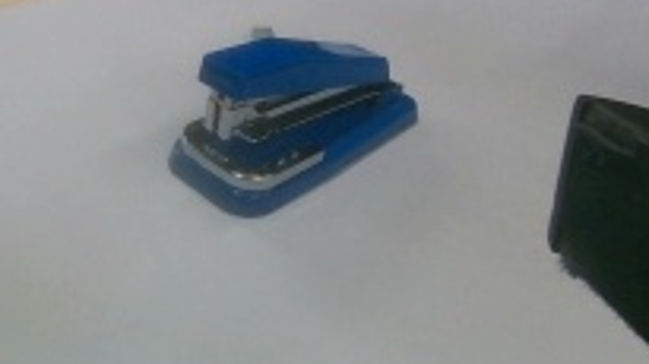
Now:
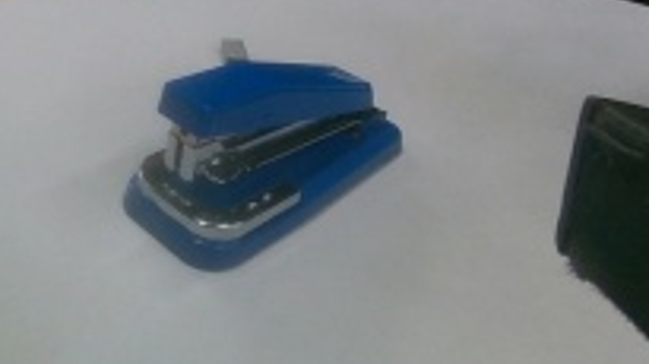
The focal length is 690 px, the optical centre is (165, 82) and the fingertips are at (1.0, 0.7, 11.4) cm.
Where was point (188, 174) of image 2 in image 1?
[225, 134]
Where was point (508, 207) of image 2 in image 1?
[516, 167]
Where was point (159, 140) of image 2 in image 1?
[199, 110]
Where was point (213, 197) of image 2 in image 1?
[247, 154]
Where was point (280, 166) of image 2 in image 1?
[306, 129]
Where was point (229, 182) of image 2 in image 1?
[261, 141]
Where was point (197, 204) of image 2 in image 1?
[234, 160]
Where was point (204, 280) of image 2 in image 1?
[239, 225]
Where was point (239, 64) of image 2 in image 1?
[267, 40]
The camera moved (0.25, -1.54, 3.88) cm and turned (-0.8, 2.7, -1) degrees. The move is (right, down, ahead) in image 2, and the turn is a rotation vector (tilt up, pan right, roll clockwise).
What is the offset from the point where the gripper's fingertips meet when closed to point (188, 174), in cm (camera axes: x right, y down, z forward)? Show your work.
Same point in image 1: (225, 134)
Lens distortion: small
With the camera's turn undone = (225, 134) rotated by (0.8, -2.7, 1) degrees = (191, 125)
Parallax in y = 125 − 174 = -49 px
Pixels from centre = 125 − 82 = 43 px
Depth = (focal length × move down − pixels from centre × move ahead) / parallax = (690 × (-1.54) − 43 × 3.88) / (-49) = (-1062.6 − 166.84) / (-49) = -1229.44 / (-49) = 25.1 cm
Right of the camera = (x − centre x) × depth / focal length = (188 − 165) × 25.1 / 690 = 0.8 cm
Down from the camera = (y − centre y) × depth / focal length = (174 − 82) × 25.1 / 690 = 3.3 cm
Offset = (right, down, depth) − fingertips = (0.8, 3.3, 25.1) − (1.0, 0.7, 11.4) = (-0.2, 2.6, 13.7) cm
Between the fingers? no
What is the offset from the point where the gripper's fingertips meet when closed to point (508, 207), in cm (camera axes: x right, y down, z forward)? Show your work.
Same point in image 1: (516, 167)
Lens distortion: small
With the camera's turn undone = (516, 167) rotated by (0.8, -2.7, 1) degrees = (474, 161)
Parallax in y = 161 − 207 = -46 px
Pixels from centre = 161 − 82 = 79 px
Depth = (focal length × move down − pixels from centre × move ahead) / parallax = (690 × (-1.54) − 79 × 3.88) / (-46) = (-1062.6 − 306.52) / (-46) = -1369.12 / (-46) = 29.8 cm
Right of the camera = (x − centre x) × depth / focal length = (508 − 165) × 29.8 / 690 = 14.8 cm
Down from the camera = (y − centre y) × depth / focal length = (207 − 82) × 29.8 / 690 = 5.4 cm
Offset = (right, down, depth) − fingertips = (14.8, 5.4, 29.8) − (1.0, 0.7, 11.4) = (13.8, 4.7, 18.4) cm
Between the fingers? no
